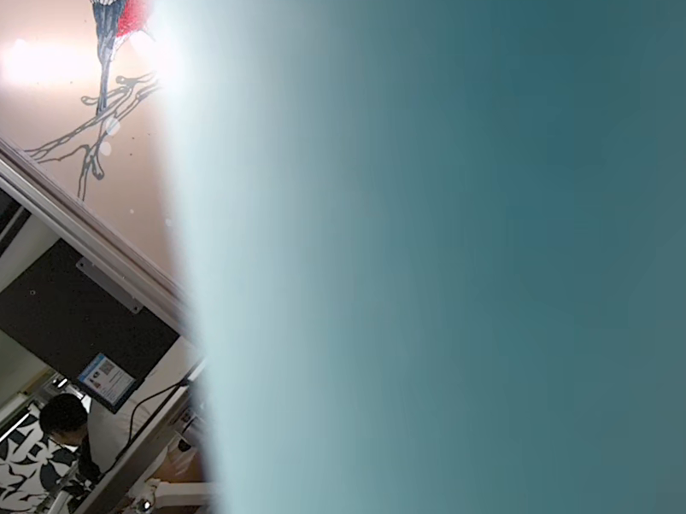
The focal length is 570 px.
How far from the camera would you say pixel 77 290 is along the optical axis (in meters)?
0.965

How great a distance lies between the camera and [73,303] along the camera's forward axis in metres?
0.959

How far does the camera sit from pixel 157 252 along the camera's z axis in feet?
2.753

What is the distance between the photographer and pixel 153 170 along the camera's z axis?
31.75 inches

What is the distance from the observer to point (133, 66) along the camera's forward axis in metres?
0.770

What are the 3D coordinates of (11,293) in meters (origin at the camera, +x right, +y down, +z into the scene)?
(-0.465, 0.046, 0.929)

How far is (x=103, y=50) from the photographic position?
76.9cm

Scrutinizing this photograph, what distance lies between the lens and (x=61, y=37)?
30.34 inches

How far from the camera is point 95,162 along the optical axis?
812 millimetres

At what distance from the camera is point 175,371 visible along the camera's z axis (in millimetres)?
1007
